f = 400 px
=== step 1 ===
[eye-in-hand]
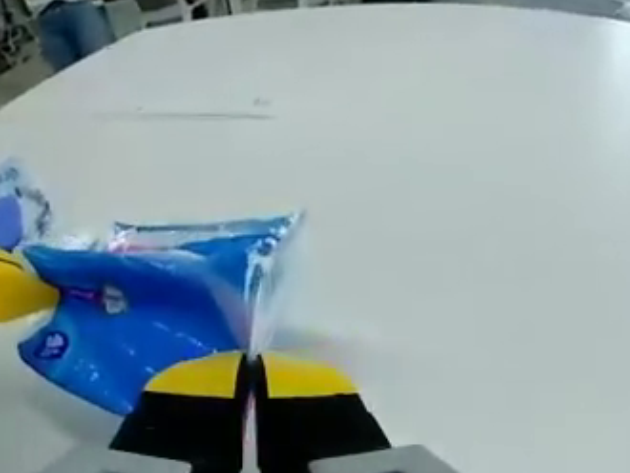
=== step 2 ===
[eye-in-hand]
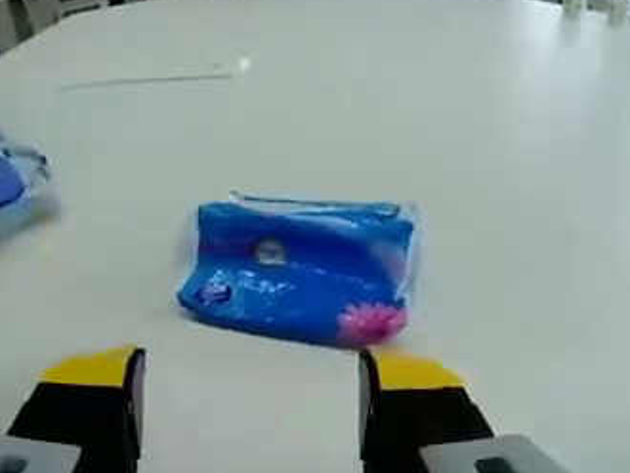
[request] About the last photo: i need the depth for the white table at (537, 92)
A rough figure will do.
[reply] 42 cm or so.
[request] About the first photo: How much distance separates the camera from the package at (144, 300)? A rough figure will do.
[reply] Somewhere near 16 cm.
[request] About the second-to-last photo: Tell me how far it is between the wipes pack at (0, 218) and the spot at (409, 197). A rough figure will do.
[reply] About 38 cm apart.
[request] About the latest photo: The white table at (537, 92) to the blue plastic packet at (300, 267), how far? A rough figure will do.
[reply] It's about 39 cm.
